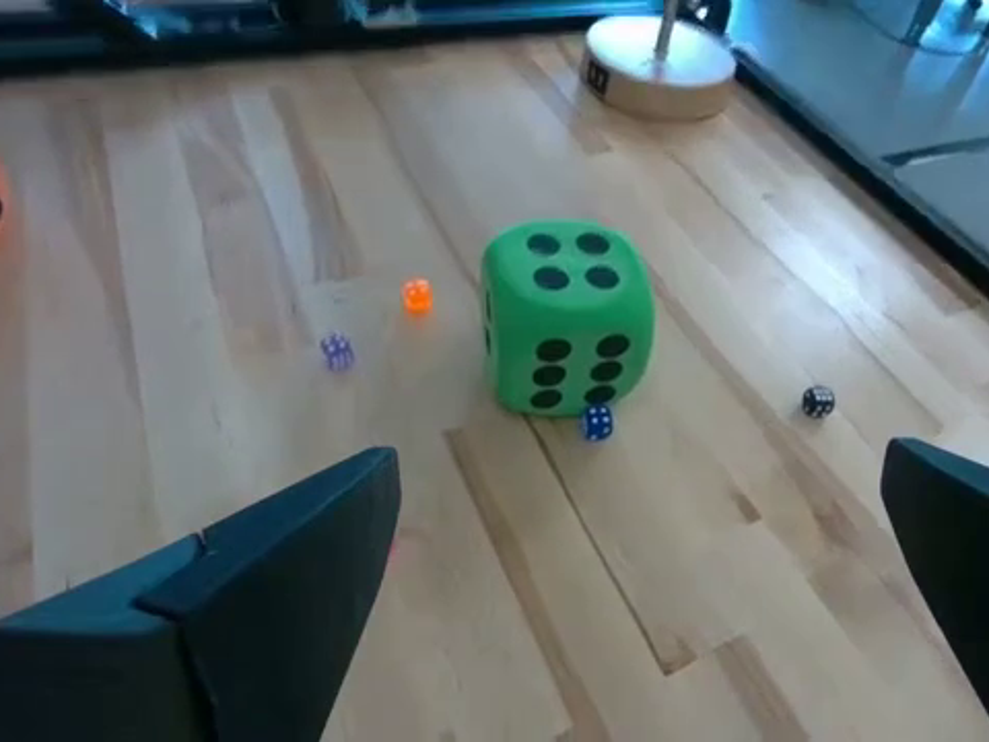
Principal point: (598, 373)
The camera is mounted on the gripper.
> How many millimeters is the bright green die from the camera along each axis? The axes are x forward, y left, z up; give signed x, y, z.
(317, 13, 37)
